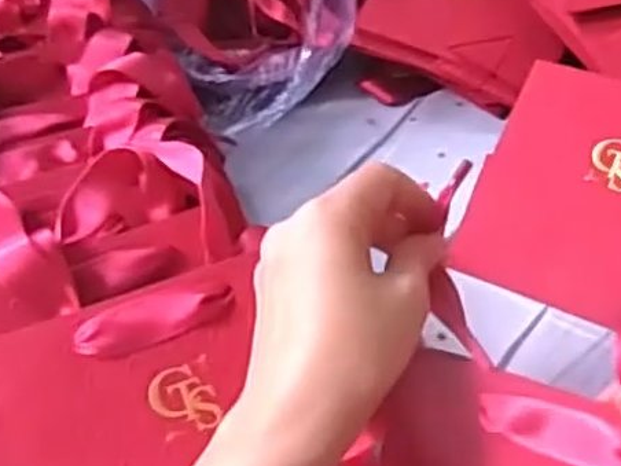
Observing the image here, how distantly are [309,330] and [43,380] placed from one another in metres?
0.138

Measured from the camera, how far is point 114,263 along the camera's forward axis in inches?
16.22

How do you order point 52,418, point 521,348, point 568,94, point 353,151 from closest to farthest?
point 52,418 → point 521,348 → point 568,94 → point 353,151

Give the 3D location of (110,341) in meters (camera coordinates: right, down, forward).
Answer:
(-0.084, 0.046, 0.382)

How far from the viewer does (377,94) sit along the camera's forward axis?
2.035 ft

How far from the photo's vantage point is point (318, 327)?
0.302 metres

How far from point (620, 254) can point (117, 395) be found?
0.859ft

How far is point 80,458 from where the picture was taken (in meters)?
0.383

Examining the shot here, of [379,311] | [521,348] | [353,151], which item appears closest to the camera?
[379,311]

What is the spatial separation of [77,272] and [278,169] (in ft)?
0.637

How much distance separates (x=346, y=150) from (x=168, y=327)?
24.4 cm

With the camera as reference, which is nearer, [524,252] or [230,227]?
[230,227]

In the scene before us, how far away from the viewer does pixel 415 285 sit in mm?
321

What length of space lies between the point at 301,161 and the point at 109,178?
183mm

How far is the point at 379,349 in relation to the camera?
0.305 m

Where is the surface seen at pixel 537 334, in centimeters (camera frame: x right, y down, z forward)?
(11.9, 5.3, 44.9)

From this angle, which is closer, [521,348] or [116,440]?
[116,440]

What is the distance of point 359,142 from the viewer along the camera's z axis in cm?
59.6

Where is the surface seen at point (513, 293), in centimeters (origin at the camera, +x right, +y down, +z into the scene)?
(11.1, 3.3, 47.0)

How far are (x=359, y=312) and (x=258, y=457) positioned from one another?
58 mm

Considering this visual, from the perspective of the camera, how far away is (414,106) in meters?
0.611

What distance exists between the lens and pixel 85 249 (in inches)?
15.91

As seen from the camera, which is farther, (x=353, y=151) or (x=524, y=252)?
(x=353, y=151)
